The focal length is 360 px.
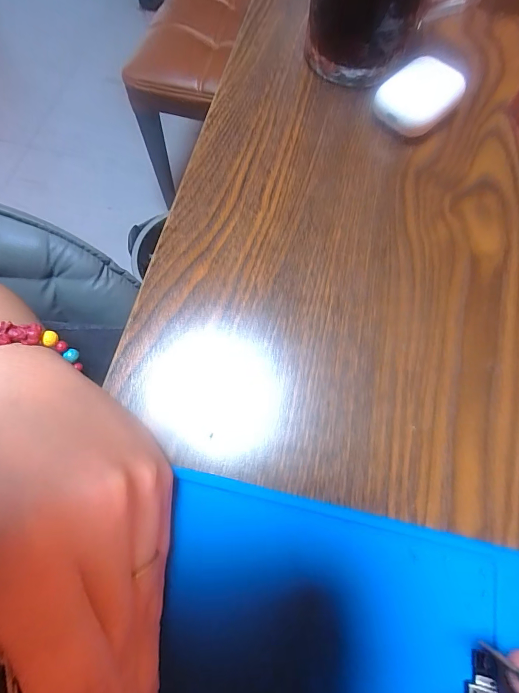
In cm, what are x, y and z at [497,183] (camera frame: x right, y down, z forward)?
(15.7, -10.8, 23.6)

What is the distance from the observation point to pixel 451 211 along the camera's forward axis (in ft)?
0.741

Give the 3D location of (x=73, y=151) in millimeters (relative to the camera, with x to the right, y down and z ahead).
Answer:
(-633, -662, 1212)

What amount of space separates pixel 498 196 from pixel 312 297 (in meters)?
0.145

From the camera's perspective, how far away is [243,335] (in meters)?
0.198

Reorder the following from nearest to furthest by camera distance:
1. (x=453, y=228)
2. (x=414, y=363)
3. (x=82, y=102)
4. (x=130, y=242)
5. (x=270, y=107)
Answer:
(x=414, y=363), (x=453, y=228), (x=270, y=107), (x=130, y=242), (x=82, y=102)

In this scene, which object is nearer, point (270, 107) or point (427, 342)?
point (427, 342)

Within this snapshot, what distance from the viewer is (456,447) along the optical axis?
7.17 inches

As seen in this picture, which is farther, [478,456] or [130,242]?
[130,242]

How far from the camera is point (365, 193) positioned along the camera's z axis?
0.229 meters

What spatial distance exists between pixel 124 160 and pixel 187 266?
1.217 metres

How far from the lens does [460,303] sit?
0.679ft

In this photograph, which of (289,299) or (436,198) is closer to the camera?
(289,299)

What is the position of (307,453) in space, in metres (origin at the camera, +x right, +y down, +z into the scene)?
(0.024, 0.054, 0.179)

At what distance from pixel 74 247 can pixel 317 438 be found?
410 millimetres

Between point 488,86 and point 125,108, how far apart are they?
144.4cm

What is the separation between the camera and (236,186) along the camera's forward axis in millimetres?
230

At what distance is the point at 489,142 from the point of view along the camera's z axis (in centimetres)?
24.7

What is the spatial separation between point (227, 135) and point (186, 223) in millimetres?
75

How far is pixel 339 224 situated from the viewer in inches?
8.71

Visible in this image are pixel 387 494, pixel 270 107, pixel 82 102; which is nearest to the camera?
pixel 387 494

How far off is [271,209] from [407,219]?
0.086 m

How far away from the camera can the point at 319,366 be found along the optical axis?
7.62 inches
